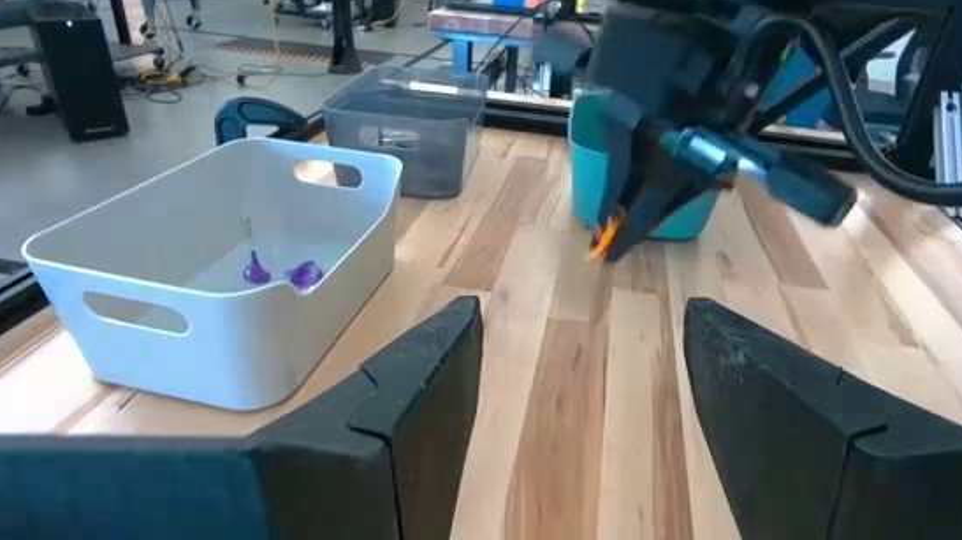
Using the camera on the wrist, should the hand be nudged up or down to point right at the white bin at (194, 336)?
down
If I wanted my jaws lined up with the white bin at (194, 336), how far would I slide sideways? Measure in metres. Positive means right.
-0.179
Along the approach axis, how far is the white bin at (194, 336) ahead of the jaws? Measure in metres.
0.146
